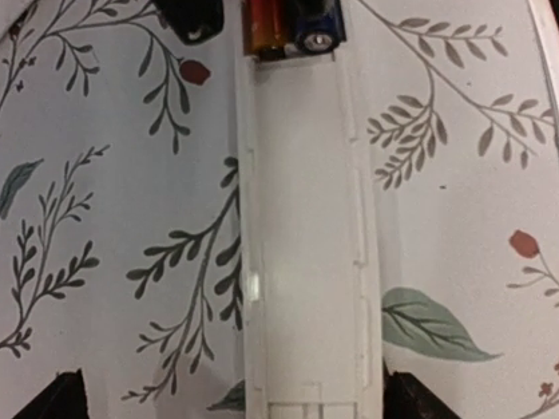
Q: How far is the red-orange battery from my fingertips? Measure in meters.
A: 0.083 m
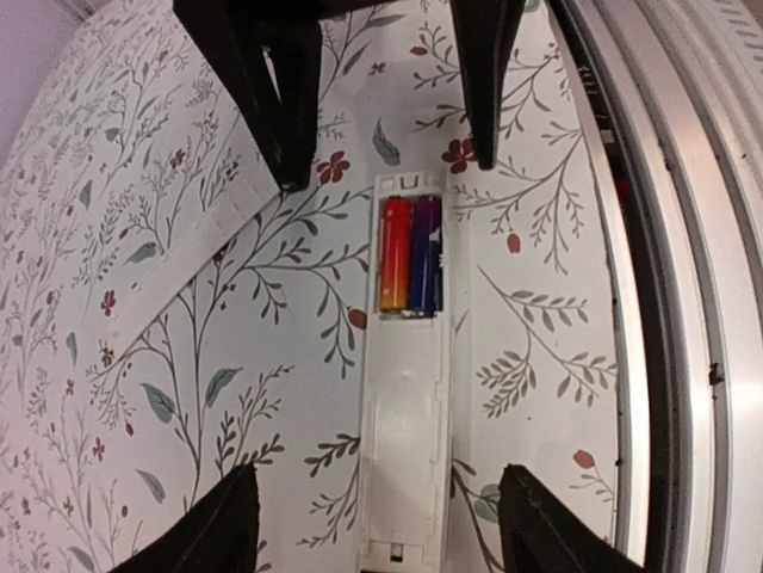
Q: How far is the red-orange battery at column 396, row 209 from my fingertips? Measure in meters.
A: 0.097 m
